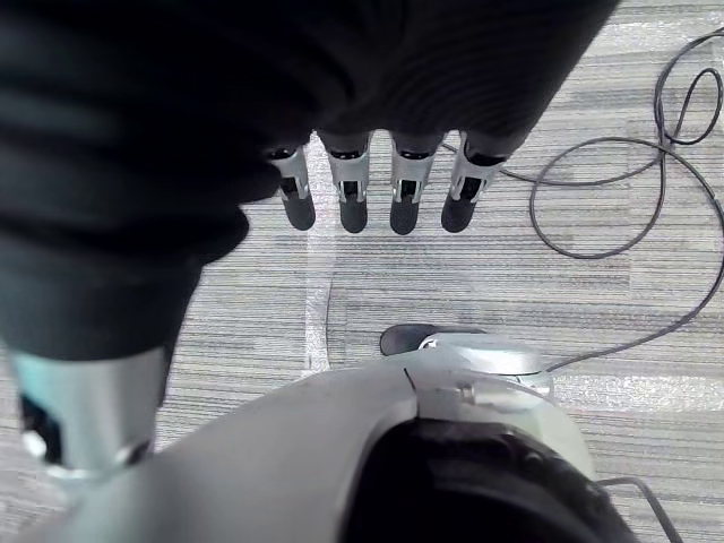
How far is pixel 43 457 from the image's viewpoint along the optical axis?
2.54 inches

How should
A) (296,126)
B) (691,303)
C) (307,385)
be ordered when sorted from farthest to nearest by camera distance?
(691,303) → (307,385) → (296,126)

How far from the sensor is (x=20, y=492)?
68.0 centimetres

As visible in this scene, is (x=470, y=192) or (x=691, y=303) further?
(x=691, y=303)

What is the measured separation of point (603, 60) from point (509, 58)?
0.674m

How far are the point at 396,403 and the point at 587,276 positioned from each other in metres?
0.558

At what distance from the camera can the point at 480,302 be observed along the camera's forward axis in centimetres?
56.5

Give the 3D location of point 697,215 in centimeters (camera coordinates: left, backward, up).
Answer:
(-52.2, -51.0, 10.5)

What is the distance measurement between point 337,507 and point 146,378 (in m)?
0.052

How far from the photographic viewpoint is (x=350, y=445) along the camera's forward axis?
0.093m

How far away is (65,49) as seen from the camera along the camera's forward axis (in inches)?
1.49

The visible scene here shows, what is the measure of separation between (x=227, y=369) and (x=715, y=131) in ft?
2.905

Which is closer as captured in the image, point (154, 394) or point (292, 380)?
point (154, 394)

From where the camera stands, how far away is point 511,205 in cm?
55.8

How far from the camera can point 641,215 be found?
52.5 cm

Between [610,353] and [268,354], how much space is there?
22.20 inches

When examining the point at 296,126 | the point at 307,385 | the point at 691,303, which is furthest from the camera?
the point at 691,303

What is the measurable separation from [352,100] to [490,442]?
4.18 inches

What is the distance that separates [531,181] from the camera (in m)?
0.552

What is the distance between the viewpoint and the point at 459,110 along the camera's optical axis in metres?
0.074

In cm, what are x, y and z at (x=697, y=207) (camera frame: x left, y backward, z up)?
(-52.2, -51.0, 11.7)

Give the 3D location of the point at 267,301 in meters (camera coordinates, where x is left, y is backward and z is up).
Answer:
(0.158, -0.633, -0.031)
